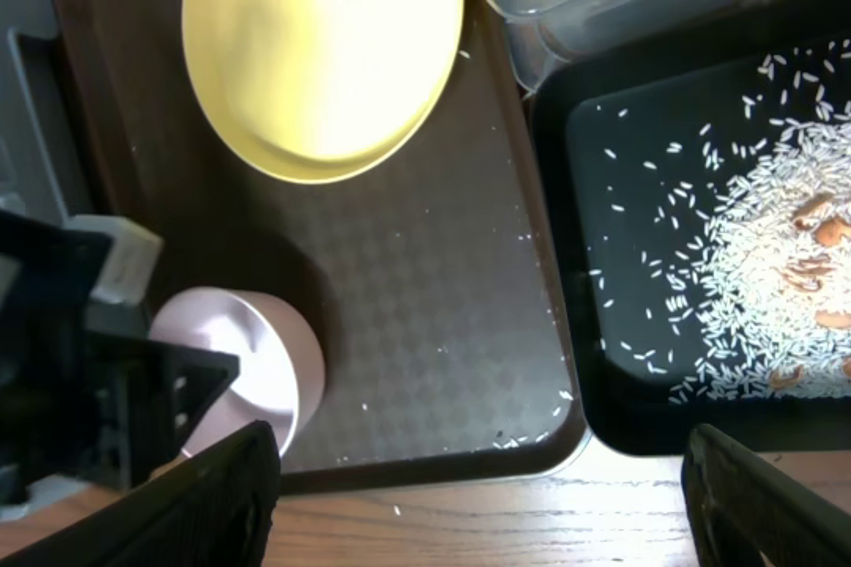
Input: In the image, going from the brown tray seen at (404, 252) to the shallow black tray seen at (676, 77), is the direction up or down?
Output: up
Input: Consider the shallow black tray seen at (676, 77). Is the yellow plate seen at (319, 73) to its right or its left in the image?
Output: left
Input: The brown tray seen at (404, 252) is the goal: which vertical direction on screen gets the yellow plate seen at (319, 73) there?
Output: down
